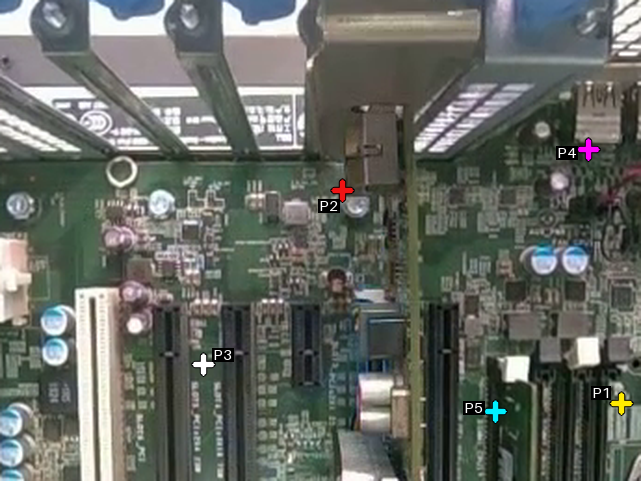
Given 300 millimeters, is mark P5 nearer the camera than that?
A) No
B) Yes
B)
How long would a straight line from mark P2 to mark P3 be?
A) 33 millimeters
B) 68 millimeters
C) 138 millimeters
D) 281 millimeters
B)
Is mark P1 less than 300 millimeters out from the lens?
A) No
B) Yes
B)
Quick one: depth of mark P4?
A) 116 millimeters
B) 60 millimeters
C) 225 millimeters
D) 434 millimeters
C)
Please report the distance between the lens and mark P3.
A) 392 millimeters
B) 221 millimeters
B)
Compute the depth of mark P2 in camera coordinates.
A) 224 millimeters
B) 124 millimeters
A)
